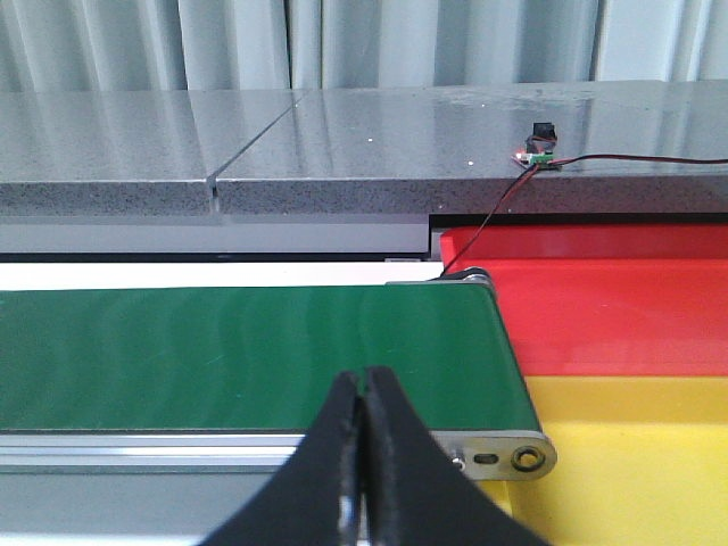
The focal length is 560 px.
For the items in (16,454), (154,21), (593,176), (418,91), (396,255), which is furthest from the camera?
(154,21)

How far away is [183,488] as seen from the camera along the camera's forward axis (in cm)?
30.1

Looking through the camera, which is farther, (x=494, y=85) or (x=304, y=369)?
(x=494, y=85)

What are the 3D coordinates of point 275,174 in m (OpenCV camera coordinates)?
(-0.087, -0.088, 0.581)

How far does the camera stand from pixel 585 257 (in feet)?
1.905

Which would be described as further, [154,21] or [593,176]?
[154,21]

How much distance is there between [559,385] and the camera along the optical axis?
366mm

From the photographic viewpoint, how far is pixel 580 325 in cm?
47.1

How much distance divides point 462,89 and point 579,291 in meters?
0.645

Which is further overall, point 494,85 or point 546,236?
point 494,85

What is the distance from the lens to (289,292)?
40.4cm

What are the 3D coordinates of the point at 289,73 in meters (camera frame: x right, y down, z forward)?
(-0.149, -0.392, 1.183)

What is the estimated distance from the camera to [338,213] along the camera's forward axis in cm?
57.7

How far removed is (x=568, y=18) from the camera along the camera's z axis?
1.114m

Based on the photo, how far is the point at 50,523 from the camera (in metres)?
0.322

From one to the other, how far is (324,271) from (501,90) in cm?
62.6

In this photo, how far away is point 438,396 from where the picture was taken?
0.296m

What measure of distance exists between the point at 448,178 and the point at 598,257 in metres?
0.178

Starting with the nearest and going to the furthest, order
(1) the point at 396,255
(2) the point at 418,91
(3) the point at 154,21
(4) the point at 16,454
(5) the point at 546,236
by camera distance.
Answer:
(4) the point at 16,454, (5) the point at 546,236, (1) the point at 396,255, (2) the point at 418,91, (3) the point at 154,21

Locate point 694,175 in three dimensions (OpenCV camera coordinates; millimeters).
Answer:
(315, -79, 532)

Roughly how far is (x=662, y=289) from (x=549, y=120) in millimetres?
357

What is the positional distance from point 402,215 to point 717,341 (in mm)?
292

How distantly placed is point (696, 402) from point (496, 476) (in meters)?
0.171
